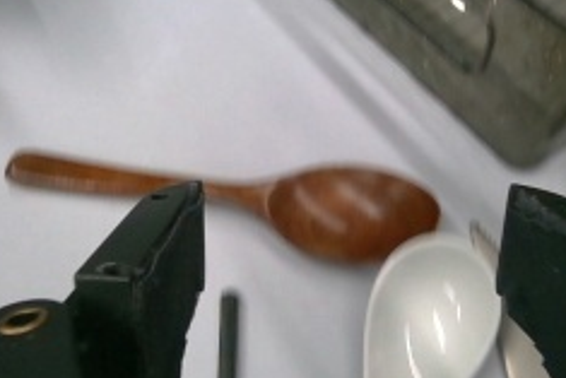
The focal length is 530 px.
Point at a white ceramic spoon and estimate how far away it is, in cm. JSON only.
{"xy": [434, 304], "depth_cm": 17.3}
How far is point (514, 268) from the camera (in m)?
0.093
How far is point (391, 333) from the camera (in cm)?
17.3
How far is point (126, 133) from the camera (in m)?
0.239
